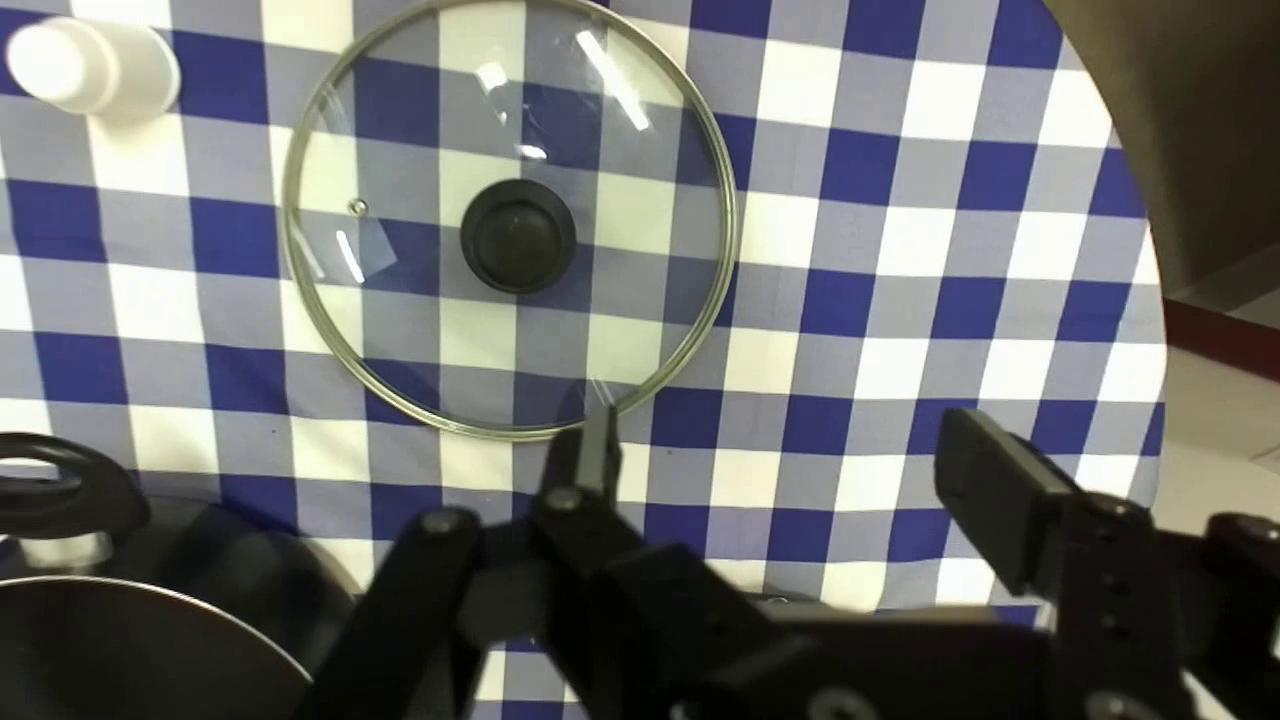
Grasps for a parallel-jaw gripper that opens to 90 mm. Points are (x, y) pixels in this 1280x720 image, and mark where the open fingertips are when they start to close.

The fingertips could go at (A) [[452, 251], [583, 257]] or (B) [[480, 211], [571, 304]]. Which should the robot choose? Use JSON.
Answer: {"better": "A", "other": "finger_hits_object"}

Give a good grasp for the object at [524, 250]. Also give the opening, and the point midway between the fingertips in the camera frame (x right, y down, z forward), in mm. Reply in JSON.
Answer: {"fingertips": [[447, 210], [590, 255]], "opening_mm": 81, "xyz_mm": [-66, -71, 404]}

